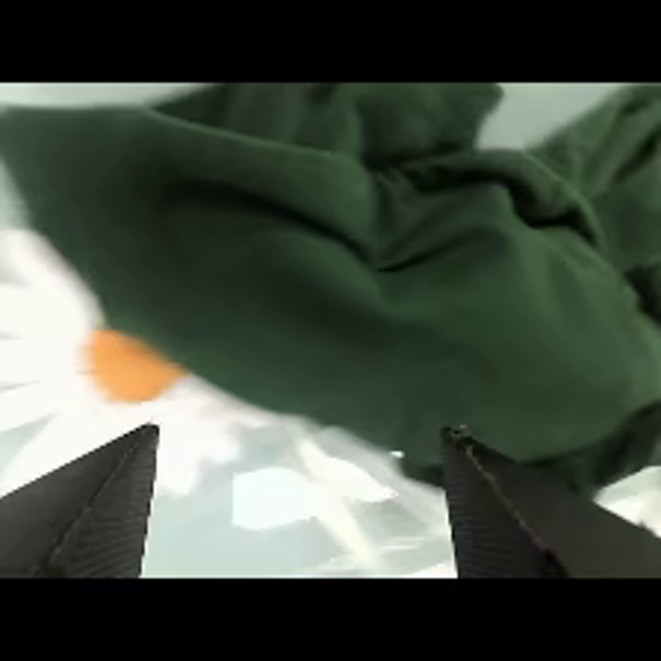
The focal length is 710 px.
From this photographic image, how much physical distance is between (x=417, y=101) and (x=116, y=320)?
0.147 m

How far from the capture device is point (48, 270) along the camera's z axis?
0.234 metres

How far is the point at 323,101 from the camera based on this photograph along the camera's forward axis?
0.877 ft

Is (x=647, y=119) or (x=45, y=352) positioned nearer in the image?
(x=45, y=352)

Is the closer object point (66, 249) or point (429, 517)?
point (66, 249)

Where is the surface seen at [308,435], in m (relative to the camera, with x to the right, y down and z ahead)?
(0.000, 0.040, 0.300)

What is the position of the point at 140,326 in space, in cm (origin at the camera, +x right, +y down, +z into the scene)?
(-5.9, -0.6, 25.1)

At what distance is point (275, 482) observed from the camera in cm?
29.8

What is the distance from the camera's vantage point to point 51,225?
23.1 cm

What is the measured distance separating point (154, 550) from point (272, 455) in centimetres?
5.9

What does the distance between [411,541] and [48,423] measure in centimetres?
18.3

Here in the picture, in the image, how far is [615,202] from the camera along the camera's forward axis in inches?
13.43

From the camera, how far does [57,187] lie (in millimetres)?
227

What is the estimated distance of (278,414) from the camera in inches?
11.35

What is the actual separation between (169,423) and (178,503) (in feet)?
0.111

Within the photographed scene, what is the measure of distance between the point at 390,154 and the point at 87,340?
0.453ft

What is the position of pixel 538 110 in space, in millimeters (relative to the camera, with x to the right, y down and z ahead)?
(103, -103, 316)

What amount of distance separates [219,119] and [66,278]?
0.077m

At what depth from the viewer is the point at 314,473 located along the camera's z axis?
0.306 meters

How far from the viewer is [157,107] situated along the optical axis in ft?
0.782

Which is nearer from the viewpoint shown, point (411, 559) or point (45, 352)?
point (45, 352)
